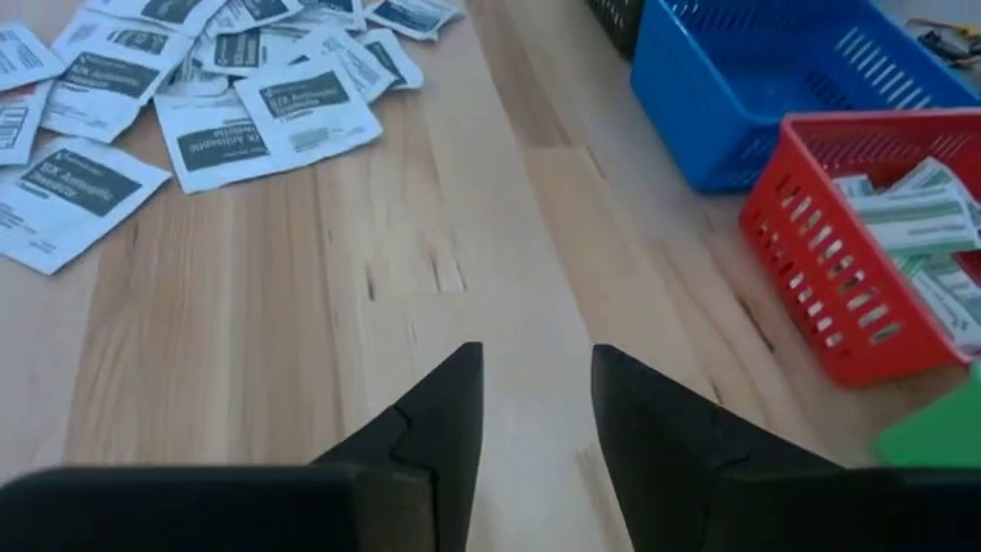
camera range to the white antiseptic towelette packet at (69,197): 19 cm
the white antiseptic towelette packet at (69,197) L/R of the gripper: left
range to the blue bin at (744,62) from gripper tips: 30 cm
